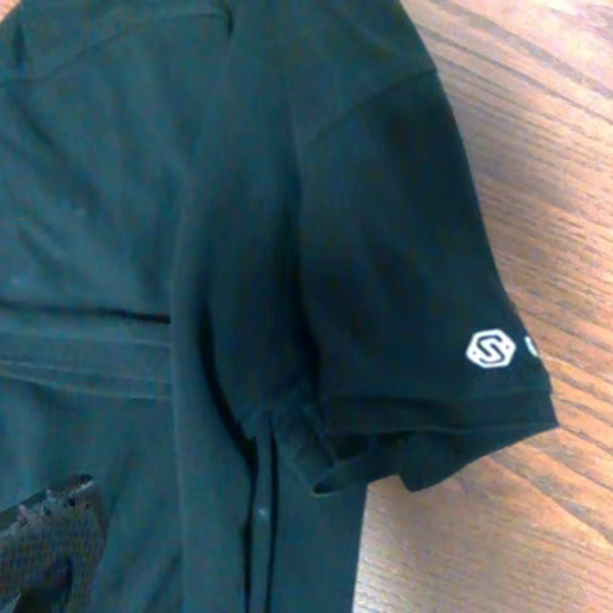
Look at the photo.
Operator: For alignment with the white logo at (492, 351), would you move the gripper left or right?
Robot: right
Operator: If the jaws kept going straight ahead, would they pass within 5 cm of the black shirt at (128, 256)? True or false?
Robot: false
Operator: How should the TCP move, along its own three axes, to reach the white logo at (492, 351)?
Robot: 2.0 in to the right, 1.8 in down, 5.0 in forward
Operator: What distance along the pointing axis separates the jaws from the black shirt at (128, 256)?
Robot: 5.6 in
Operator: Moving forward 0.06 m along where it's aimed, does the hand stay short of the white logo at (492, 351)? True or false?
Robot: true
